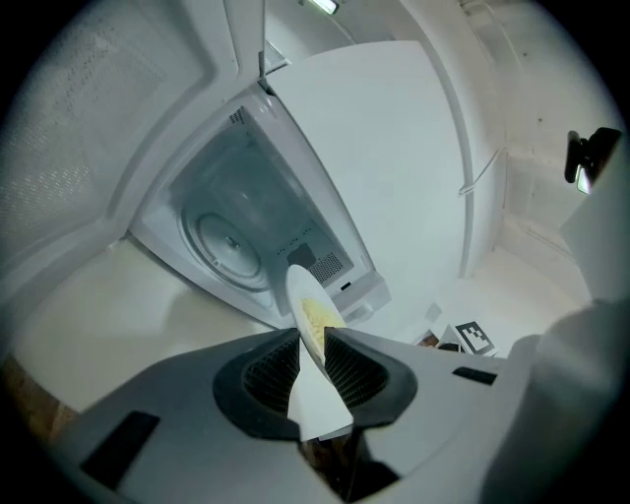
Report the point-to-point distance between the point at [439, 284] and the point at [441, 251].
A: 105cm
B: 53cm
B

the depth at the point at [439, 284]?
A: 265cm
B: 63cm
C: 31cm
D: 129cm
D

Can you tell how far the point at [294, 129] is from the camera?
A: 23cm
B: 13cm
B

